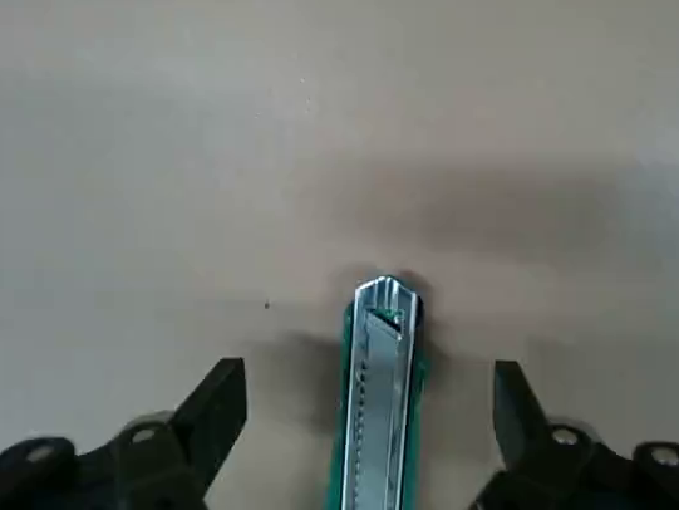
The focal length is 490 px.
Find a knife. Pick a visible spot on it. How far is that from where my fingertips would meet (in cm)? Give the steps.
Where the fingertips would meet: pixel (371, 373), depth ≈ 15.6 cm
Knife: pixel (385, 391), depth ≈ 16.5 cm
Ahead = object depth − fingertip depth = 16.5 − 15.6 = 0.9 cm
Right of the fingertips ≈ 0.4 cm
Down from the fingertips ≈ 0.9 cm
Total distance = √(ahead² + right² + down²) = √(0.9² + 0.4² + 0.9²) = 1.3 cm
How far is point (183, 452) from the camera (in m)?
0.102
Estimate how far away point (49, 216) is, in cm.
18.0
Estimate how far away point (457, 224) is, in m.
0.172
